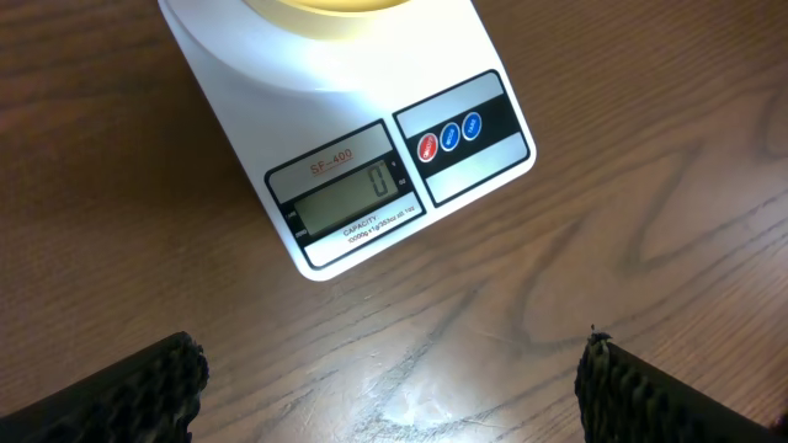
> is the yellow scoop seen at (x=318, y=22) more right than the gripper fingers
no
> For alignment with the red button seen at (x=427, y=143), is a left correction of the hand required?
no
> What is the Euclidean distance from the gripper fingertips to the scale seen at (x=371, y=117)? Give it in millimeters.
approx. 142 millimeters
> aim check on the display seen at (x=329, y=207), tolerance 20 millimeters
no
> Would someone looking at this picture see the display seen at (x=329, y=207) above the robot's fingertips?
yes
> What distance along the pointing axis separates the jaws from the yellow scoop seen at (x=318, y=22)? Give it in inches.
approx. 4.0 inches
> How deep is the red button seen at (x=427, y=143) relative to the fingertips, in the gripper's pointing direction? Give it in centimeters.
approx. 14.2 centimeters
